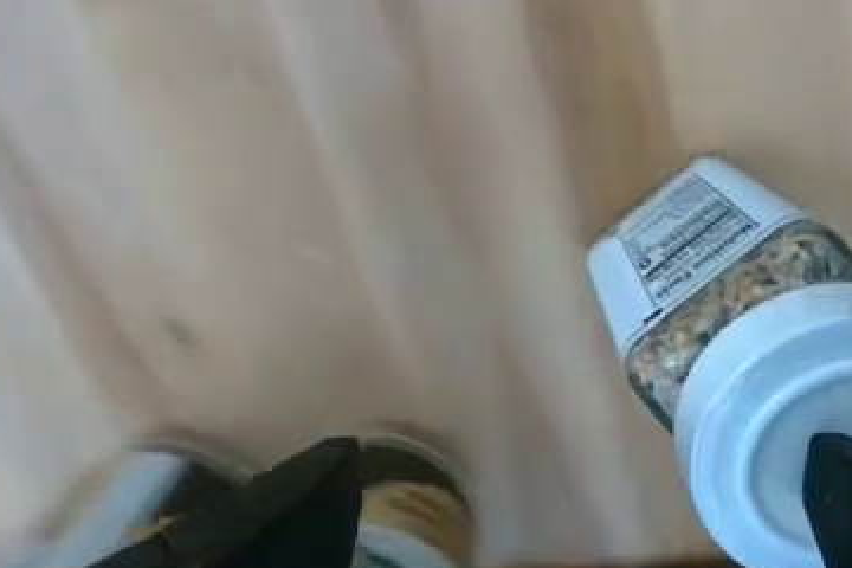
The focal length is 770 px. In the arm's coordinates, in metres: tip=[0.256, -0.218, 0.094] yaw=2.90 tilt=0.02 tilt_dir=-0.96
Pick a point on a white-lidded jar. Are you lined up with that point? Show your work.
White-lidded jar: at (775, 351)
Going straight down, the gripper lands at: (548, 279)
Offset right in the image ~ 0.027 m
Offset up in the image ~ 0.017 m (as if seen from straight overhead; perspective puts the point's pixel below the landing spot)
Image right, in the arm's axes = (cos(yaw), sin(yaw)) = (cos(2.90), sin(2.90)) = (-0.971, 0.239)
Image up, in the arm's axes = (-sin(yaw), cos(yaw)) = (-0.239, -0.971)
Move = offset right * image right + offset up * image up = 0.027 * (-0.971, 0.239) + 0.017 * (-0.239, -0.971) = (-0.030, -0.010) m
Goal = tip + move = (0.256, -0.218) + (-0.030, -0.010) = (0.226, -0.228) m
Length of the move = sqrt((-0.030)**2 + (-0.010)**2) = 0.032 m
Lined up (within 0.02 m)? 0.032 >= 0.02, so no
